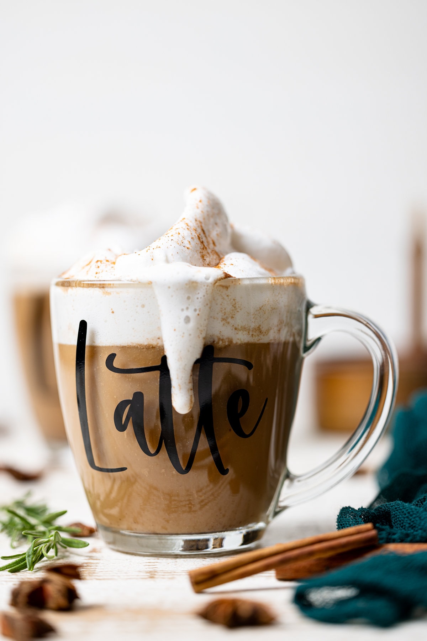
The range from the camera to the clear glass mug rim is 346 millimetres.
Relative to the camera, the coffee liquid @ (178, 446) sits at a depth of 354 millimetres.
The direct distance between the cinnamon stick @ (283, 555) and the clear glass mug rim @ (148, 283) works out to 100 millimetres.
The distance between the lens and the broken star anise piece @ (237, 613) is 306 millimetres.
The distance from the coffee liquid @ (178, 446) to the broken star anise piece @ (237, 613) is 68 millimetres.
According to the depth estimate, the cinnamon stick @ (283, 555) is 328 millimetres from the camera.
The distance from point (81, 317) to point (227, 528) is 91 millimetres.
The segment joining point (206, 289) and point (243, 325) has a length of 21 millimetres.
